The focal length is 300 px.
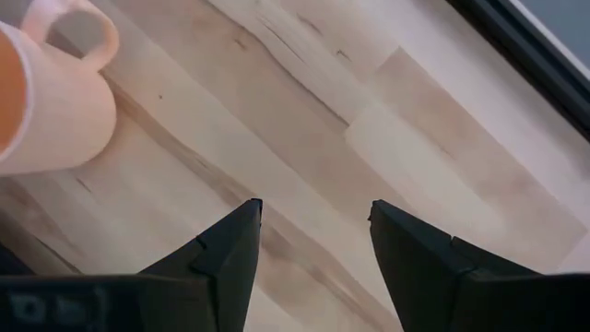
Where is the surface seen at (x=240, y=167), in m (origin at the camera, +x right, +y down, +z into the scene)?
(-0.043, 0.000, 0.240)

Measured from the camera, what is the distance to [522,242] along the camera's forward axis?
0.824 feet

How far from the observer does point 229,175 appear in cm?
24.0

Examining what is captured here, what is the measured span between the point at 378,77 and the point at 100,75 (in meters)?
0.219

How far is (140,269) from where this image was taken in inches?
9.40

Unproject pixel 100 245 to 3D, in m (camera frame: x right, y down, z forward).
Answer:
(-0.154, 0.063, 0.237)

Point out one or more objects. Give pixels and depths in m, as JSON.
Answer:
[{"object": "cup", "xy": [51, 88], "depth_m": 0.159}]

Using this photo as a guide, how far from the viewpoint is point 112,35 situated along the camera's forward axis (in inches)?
9.19

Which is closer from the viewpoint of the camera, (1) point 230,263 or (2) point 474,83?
(1) point 230,263

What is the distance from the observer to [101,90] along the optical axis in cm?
21.7

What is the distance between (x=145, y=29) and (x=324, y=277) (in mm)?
244

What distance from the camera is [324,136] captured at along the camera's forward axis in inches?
9.52

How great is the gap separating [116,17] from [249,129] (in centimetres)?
13.5

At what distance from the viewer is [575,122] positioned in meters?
0.249

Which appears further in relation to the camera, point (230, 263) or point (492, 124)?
point (492, 124)

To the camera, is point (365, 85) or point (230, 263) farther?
point (365, 85)

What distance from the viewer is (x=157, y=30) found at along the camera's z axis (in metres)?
0.234

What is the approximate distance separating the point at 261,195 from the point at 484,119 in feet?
0.637
